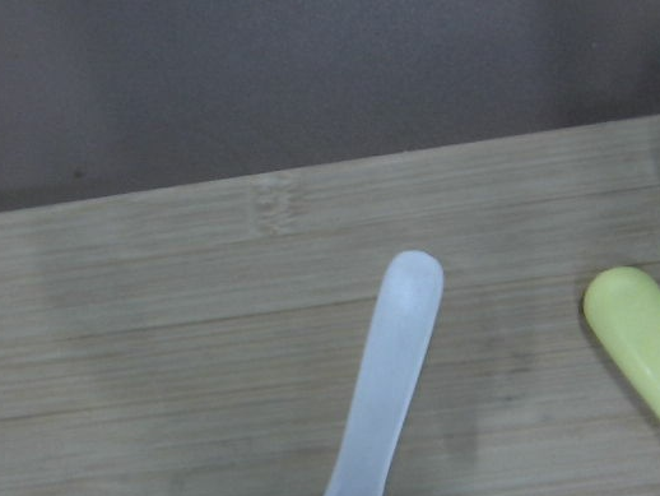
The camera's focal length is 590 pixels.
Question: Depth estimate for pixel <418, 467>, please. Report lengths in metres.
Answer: 0.181 m

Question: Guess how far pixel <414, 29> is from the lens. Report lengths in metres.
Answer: 0.185 m

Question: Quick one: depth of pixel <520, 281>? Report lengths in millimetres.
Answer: 175 mm

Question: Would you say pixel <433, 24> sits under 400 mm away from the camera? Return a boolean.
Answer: True

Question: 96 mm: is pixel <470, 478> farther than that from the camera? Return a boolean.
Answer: True

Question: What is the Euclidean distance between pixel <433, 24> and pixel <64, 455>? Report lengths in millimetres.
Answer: 179 mm

